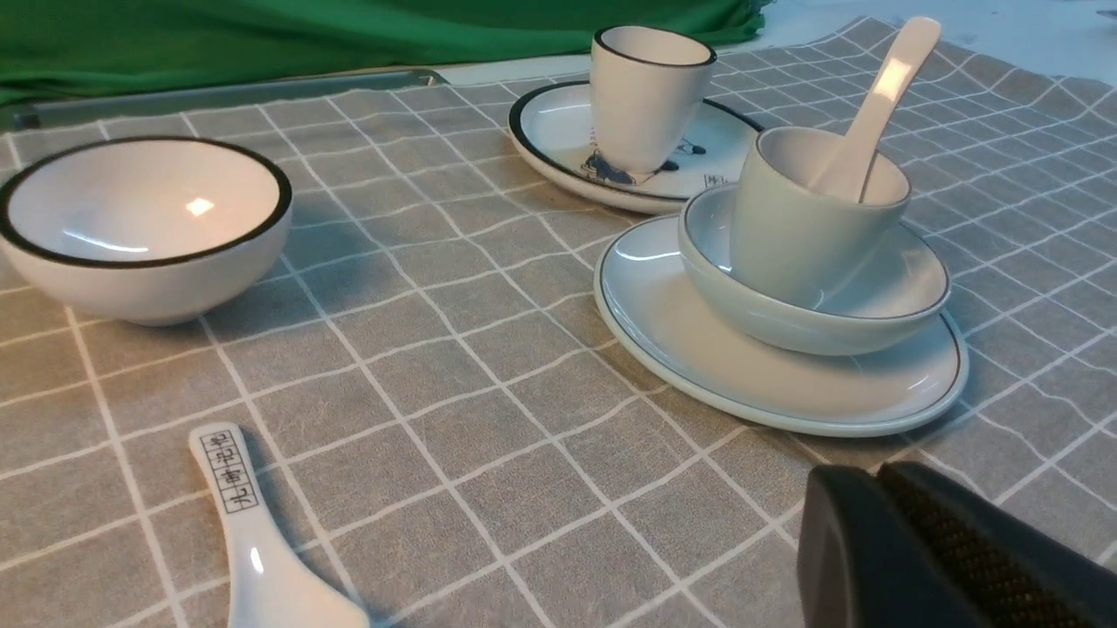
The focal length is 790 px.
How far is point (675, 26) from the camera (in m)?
0.776
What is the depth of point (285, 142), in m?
0.504
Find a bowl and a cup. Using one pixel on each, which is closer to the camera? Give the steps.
Bowl: pixel (145, 219), depth ≈ 36.7 cm
Cup: pixel (649, 64), depth ≈ 46.1 cm
Depths: 36.7 < 46.1
Answer: bowl
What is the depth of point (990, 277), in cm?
48.6
